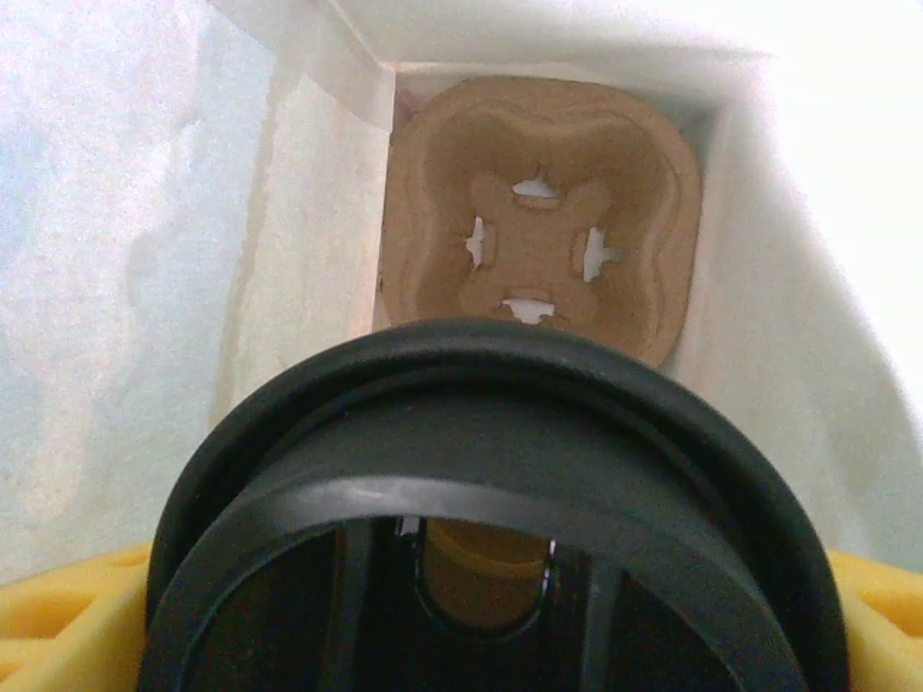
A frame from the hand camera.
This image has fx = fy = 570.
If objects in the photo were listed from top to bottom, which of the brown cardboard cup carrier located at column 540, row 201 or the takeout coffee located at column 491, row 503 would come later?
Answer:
the takeout coffee
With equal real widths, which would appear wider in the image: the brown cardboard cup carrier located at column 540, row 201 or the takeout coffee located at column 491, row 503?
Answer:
the takeout coffee
